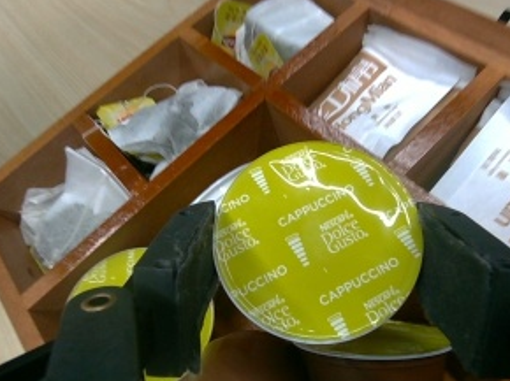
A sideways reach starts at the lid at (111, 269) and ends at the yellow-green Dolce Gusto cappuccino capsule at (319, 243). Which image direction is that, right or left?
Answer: Right.
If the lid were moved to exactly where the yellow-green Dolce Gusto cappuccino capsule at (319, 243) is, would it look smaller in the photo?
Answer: No.
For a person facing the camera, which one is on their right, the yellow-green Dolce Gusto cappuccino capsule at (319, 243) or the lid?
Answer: The lid.
